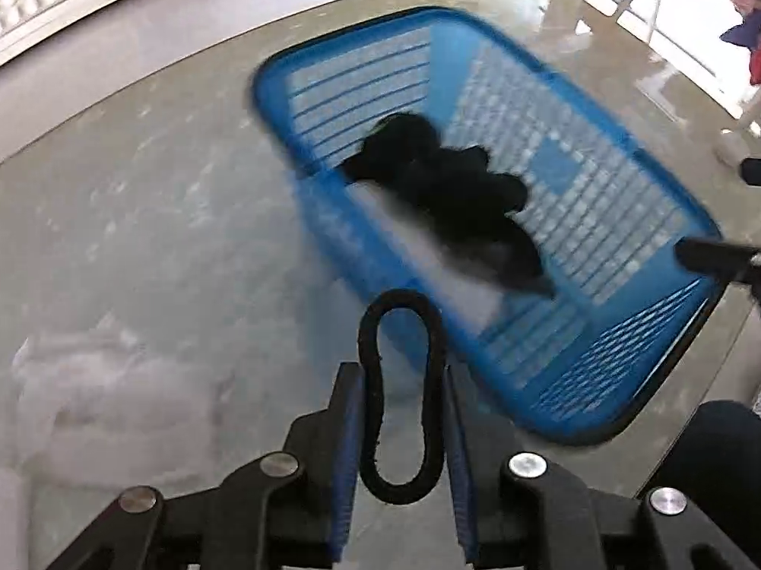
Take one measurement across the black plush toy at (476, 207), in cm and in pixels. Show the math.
Real span ≈ 14.3 cm
Endpoints: (372, 130), (540, 255)
Span in the image = √((540 − 372)² + (255 − 130)²) = 209 px
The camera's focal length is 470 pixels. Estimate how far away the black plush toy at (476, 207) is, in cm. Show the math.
Distance = focal length × real span / span in the image = 470 × 14.3 / 209 = 32.2 cm
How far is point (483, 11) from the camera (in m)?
0.545
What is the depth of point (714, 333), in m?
0.340
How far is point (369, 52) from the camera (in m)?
0.286
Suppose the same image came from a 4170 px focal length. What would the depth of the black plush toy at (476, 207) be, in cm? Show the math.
Distance = focal length × real span / span in the image = 4170 × 14.3 / 209 = 285.3 cm
